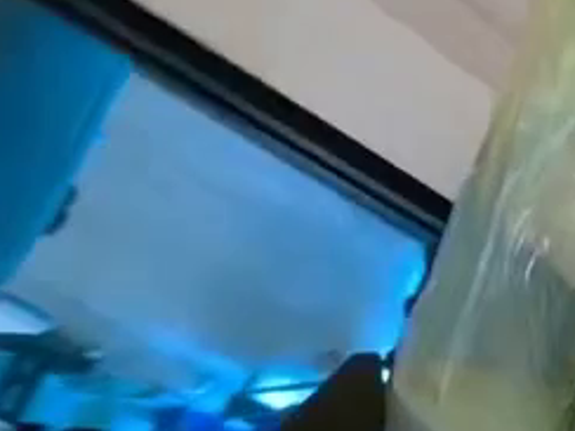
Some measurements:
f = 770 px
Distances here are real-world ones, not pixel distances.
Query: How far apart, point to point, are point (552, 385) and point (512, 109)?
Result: 36 millimetres
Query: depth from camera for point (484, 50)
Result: 199 millimetres
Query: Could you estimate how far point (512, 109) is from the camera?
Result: 96 millimetres
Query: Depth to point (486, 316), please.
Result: 95 millimetres
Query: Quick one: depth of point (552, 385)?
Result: 94 millimetres
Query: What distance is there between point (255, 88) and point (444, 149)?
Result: 67 millimetres
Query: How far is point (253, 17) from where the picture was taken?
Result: 232 millimetres
